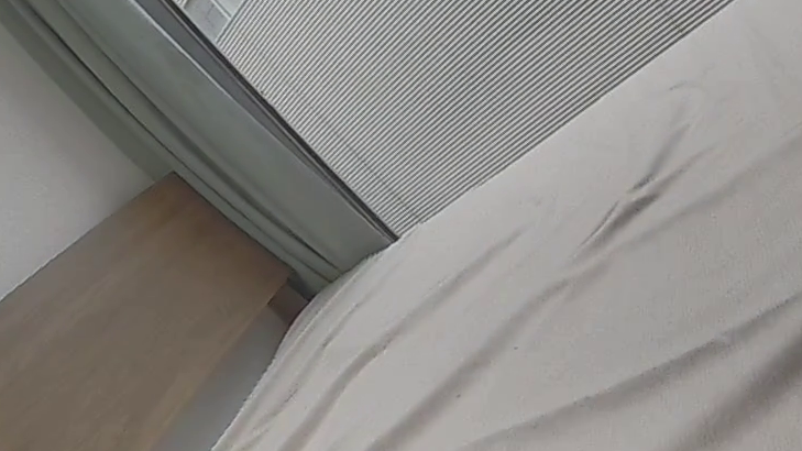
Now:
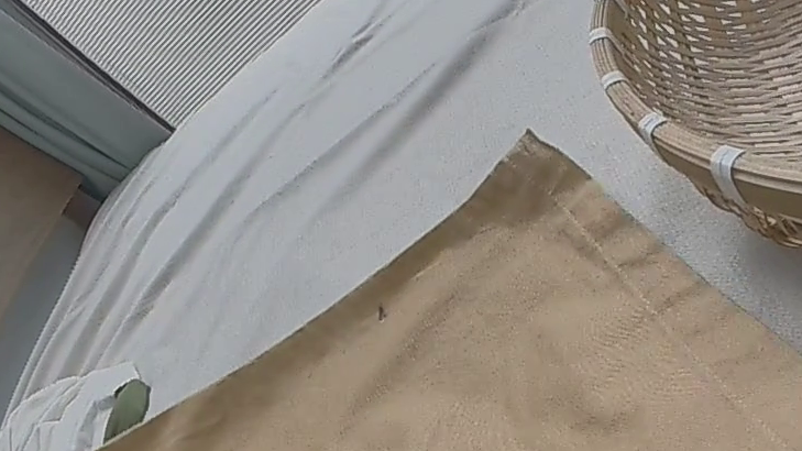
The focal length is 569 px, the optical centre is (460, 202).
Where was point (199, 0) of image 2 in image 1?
[437, 108]
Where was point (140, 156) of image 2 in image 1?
[354, 262]
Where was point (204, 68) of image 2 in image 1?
[434, 179]
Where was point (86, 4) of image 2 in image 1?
[317, 99]
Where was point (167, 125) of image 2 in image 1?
[389, 233]
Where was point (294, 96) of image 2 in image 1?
[550, 258]
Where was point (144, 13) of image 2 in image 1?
[377, 115]
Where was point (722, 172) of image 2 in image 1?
moved
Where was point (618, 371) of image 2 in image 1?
out of view
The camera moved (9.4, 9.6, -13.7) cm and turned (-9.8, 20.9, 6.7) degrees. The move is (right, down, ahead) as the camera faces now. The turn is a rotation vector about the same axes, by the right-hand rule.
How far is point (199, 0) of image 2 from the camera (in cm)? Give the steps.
Same point in image 1: (437, 108)
Lens distortion: too large to triangulate
Depth ≈ 118.1 cm
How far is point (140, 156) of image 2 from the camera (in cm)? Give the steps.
Same point in image 1: (354, 262)
Lens distortion: too large to triangulate
Depth ≈ 128.1 cm
